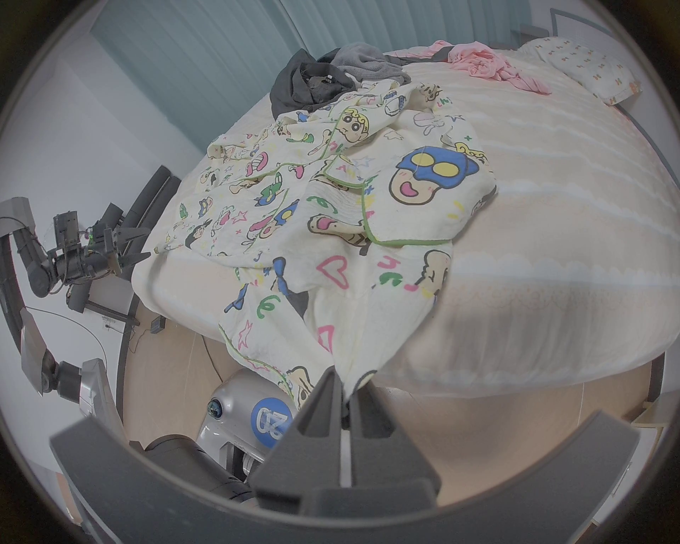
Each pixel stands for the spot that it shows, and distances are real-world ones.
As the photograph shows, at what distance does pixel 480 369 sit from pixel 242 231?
240 mm

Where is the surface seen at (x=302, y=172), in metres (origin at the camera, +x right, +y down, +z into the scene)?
(-0.042, -0.112, 0.188)

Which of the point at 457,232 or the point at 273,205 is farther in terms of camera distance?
the point at 273,205

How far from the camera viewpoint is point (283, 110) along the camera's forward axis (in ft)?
1.138

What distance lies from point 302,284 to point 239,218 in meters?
0.158

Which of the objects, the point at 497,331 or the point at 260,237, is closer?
the point at 497,331

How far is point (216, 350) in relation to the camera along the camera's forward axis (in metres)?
0.679

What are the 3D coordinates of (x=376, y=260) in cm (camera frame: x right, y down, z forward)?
(2.1, -0.7, 10.5)

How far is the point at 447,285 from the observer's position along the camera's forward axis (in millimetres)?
107

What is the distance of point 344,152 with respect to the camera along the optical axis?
193 mm

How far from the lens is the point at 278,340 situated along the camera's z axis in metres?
0.113

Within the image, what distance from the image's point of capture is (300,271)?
0.105 m

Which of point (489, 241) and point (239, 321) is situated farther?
point (239, 321)

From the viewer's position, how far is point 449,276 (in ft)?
0.355

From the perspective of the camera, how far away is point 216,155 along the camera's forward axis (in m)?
0.375

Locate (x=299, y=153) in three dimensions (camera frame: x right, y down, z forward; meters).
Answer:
(-0.056, -0.163, 0.222)

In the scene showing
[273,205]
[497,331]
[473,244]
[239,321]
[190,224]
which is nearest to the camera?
[497,331]

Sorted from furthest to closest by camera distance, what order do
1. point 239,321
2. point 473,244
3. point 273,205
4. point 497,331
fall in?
1. point 273,205
2. point 239,321
3. point 473,244
4. point 497,331

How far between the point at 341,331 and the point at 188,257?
0.911ft

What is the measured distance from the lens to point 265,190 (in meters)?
0.217

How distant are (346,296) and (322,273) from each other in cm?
2.0

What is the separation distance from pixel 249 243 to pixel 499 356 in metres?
0.214

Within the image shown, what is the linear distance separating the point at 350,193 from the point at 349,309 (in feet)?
0.320
